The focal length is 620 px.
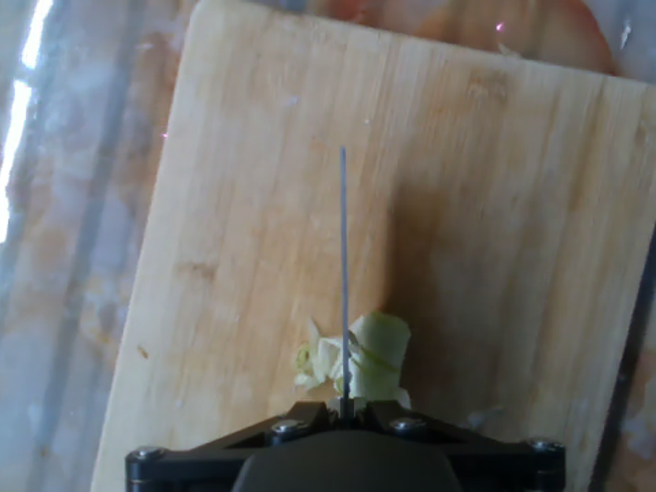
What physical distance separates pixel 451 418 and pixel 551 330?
64 millimetres

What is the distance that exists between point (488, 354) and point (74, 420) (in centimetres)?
21.8

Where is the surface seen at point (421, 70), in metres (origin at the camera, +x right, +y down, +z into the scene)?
(0.044, -0.083, 0.288)

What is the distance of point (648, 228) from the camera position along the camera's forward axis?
0.919ft

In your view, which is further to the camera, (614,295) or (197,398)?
(197,398)

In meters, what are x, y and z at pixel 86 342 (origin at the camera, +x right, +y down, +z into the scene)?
(-0.126, 0.050, 0.332)

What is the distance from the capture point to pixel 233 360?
0.999ft

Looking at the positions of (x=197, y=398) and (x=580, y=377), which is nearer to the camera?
(x=580, y=377)

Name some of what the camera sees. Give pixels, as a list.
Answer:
- scallions (357, 358)

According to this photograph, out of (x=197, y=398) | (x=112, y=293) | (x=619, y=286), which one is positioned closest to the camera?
(x=619, y=286)

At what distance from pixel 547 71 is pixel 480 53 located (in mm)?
32

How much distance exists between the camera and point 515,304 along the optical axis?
288 millimetres

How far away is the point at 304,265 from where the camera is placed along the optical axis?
0.299 meters

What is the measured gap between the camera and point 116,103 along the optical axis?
325 mm

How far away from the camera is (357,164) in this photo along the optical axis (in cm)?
29.4

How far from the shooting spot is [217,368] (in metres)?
0.305

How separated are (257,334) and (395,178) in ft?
0.331

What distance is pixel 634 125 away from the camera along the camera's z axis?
278 mm
